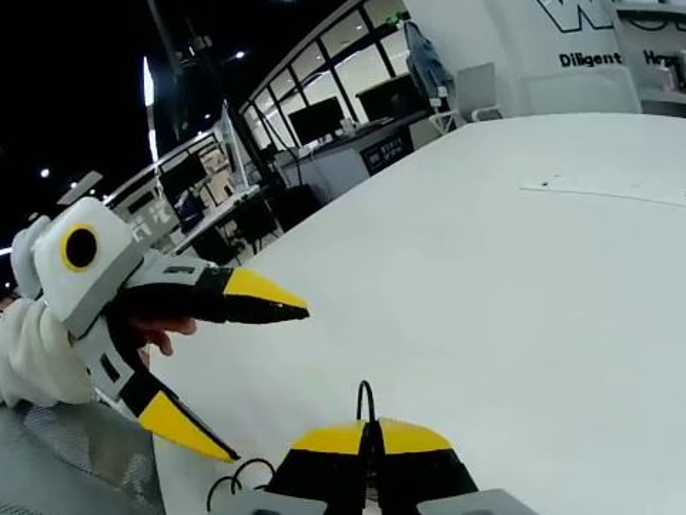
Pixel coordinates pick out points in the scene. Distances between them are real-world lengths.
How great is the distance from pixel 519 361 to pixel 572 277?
0.317 ft

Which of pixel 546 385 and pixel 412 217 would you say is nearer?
pixel 546 385

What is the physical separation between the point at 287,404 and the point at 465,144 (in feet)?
2.393

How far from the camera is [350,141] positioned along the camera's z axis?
210.9 cm

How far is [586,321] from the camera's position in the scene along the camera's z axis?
159 mm

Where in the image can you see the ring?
(364, 400)

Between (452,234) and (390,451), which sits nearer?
(390,451)

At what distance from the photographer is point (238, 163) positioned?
743 millimetres

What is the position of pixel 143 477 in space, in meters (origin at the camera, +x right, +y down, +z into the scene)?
(-0.223, 0.228, 0.205)

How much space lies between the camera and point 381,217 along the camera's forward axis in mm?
495

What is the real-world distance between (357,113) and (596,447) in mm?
4393

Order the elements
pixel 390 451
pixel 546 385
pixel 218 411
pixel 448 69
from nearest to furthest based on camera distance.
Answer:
pixel 390 451 → pixel 546 385 → pixel 218 411 → pixel 448 69

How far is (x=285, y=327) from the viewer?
1.101 feet

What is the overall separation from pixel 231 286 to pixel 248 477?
0.490 ft

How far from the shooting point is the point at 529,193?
0.348m

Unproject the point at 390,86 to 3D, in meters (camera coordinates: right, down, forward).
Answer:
(0.485, -1.905, 2.934)

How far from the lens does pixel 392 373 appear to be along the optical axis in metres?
0.213

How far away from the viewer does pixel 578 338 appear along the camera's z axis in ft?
0.502
